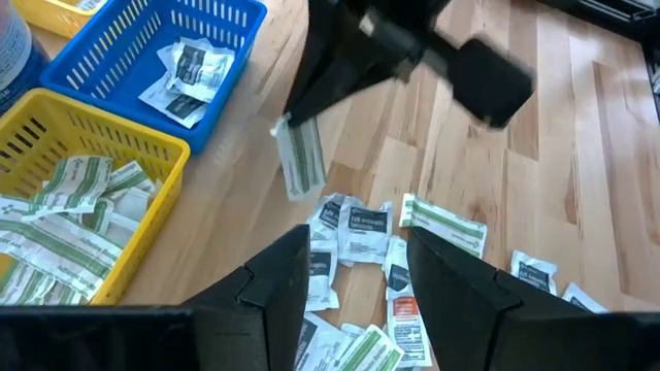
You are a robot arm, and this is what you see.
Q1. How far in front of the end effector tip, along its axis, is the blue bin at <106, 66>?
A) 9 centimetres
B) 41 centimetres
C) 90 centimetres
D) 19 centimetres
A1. D) 19 centimetres

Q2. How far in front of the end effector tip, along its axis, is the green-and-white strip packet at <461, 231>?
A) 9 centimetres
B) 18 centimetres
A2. B) 18 centimetres

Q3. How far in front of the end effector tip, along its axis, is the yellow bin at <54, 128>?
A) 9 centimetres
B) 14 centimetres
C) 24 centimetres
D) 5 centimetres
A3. B) 14 centimetres

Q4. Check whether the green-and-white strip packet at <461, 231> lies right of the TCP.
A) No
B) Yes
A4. B) Yes

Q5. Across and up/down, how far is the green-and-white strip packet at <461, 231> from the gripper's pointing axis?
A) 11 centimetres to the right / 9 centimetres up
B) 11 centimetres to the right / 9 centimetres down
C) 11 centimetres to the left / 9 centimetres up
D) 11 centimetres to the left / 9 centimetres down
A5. B) 11 centimetres to the right / 9 centimetres down

